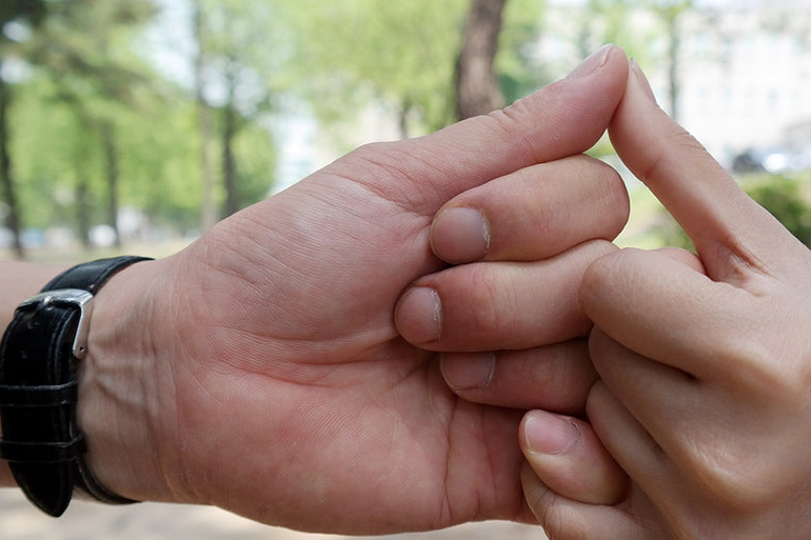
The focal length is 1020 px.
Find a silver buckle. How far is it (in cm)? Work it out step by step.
Pixel: (67, 300)
Edge pixels: (46, 291), (86, 354)
Apparent size = √((86 − 46)² + (354 − 291)²) = 75 px
Physical size ≈ 1.9 cm
Depth = focal length × physical size ÷ apparent size = 1020 × 1.9 ÷ 75 = 25.8 cm
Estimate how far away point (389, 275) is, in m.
0.251
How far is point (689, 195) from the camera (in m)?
0.227
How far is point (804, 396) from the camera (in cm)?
19.6
